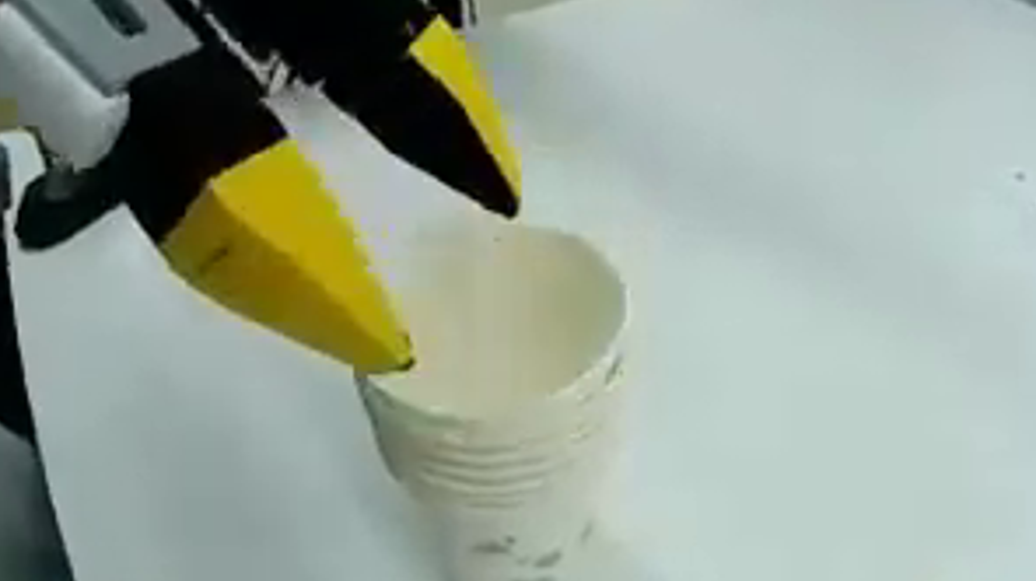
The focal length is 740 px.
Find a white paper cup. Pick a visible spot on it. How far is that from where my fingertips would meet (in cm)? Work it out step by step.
Where the fingertips would meet: at (585, 566), depth ≈ 12.8 cm
White paper cup: at (502, 428), depth ≈ 16.8 cm
Forward = object depth - fingertip depth = 16.8 - 12.8 = 4.0 cm
Right of the fingertips ≈ -1.6 cm
Down from the fingertips ≈ -1.8 cm
Straight-line distance = sqrt(forward^2 + right^2 + down^2) = sqrt(4.0^2 + (-1.6)^2 + (-1.8)^2) = 4.7 cm
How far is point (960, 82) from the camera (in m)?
0.60
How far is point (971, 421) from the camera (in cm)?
29.4
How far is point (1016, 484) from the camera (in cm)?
26.3
